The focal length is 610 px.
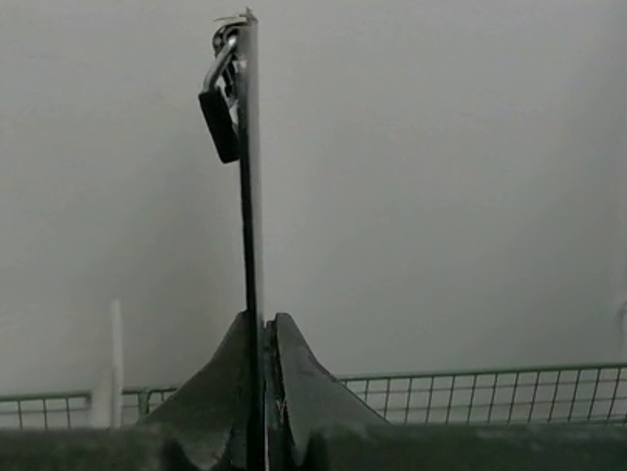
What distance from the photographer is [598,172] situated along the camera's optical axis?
1.228 feet

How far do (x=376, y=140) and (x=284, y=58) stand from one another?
6.7cm

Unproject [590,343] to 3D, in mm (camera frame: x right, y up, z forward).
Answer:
(180, -70, 408)

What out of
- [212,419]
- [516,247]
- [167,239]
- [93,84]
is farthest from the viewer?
[516,247]

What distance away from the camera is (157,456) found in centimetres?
3.6

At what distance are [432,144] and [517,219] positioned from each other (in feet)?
0.240

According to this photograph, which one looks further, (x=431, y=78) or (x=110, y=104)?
(x=431, y=78)

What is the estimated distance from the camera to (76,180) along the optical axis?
0.980ft

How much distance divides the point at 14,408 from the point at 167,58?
0.667 ft

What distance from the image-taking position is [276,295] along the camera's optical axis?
0.343 meters

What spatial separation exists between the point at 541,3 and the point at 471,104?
6.4 cm

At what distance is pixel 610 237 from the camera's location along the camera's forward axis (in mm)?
390

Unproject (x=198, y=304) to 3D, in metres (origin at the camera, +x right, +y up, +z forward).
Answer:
(-0.063, -0.038, 0.333)

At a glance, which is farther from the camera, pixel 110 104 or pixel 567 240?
pixel 567 240

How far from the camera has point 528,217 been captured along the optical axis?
1.216 ft

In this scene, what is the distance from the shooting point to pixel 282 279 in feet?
1.121

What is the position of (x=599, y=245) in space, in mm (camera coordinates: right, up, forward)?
(177, -6, 389)

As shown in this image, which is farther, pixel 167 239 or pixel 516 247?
pixel 516 247

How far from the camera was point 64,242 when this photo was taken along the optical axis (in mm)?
305

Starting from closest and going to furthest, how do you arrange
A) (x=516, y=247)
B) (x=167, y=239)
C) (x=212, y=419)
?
(x=212, y=419) → (x=167, y=239) → (x=516, y=247)

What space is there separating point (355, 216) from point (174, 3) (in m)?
0.146

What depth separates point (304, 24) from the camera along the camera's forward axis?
1.009 ft

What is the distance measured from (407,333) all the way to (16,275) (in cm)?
22.4
